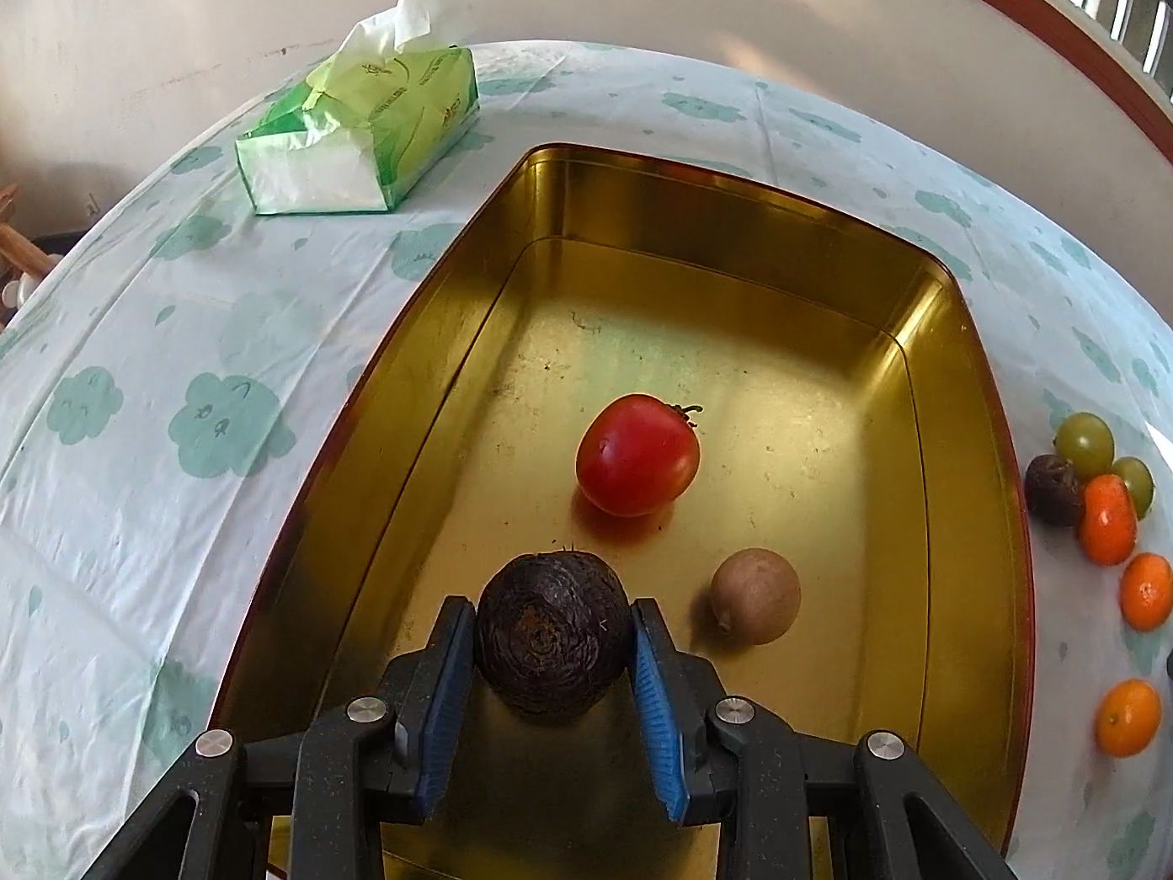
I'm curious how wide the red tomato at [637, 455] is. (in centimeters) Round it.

3 centimeters

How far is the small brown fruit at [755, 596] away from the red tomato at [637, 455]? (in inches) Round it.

2 inches

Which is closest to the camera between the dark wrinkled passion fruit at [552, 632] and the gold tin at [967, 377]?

the dark wrinkled passion fruit

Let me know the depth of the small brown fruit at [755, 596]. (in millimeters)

118 millimeters

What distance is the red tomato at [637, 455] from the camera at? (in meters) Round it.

0.13 meters

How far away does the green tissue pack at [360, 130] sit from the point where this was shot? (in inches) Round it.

8 inches

